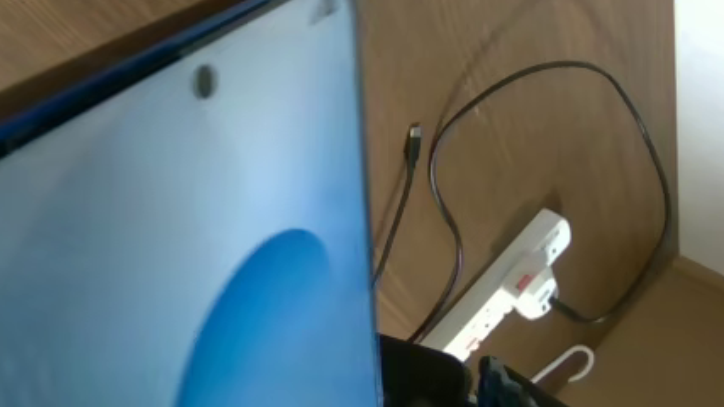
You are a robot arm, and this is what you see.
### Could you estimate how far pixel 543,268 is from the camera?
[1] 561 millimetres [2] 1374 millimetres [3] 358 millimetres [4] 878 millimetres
1

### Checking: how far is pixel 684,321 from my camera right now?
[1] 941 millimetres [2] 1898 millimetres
1

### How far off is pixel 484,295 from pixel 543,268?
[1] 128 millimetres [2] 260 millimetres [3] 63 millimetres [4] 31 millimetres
3

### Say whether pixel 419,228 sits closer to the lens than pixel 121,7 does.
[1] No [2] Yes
1

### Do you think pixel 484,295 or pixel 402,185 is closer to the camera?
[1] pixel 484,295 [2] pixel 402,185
2

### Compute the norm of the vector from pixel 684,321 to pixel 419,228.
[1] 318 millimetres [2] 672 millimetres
2

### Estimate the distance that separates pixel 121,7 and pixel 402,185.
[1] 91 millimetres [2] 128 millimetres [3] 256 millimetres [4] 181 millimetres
3

